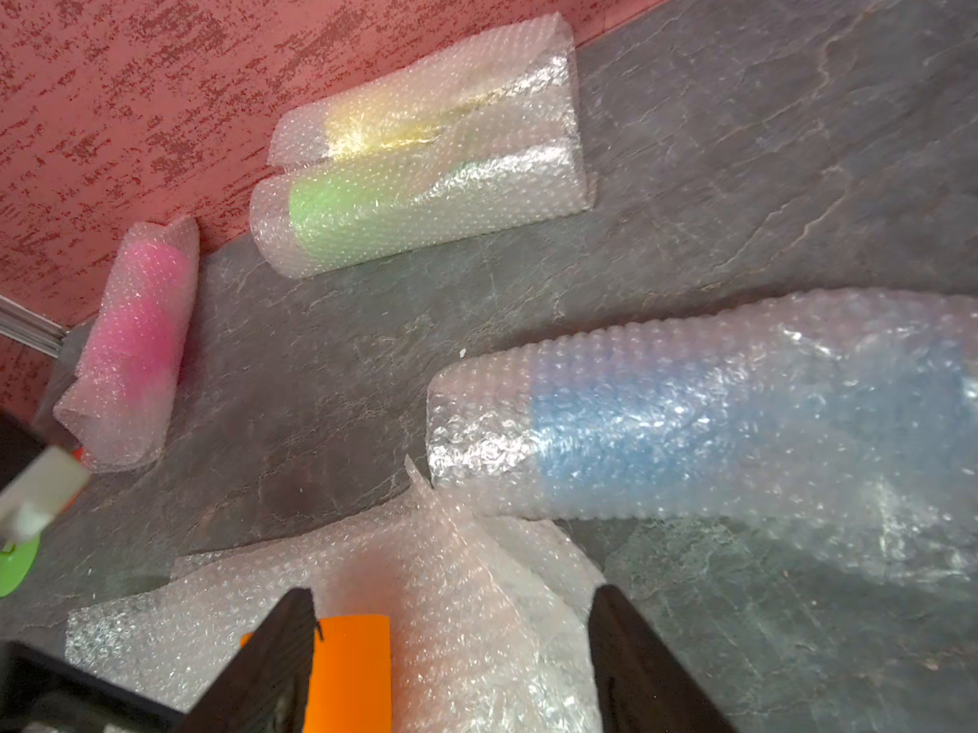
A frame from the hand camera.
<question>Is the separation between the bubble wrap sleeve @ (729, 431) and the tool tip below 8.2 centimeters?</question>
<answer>nope</answer>
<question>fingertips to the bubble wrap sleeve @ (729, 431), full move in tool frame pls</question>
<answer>12.3 centimeters to the right / 3.5 centimeters down / 10.9 centimeters forward</answer>
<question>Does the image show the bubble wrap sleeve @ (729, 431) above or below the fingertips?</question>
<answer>above</answer>
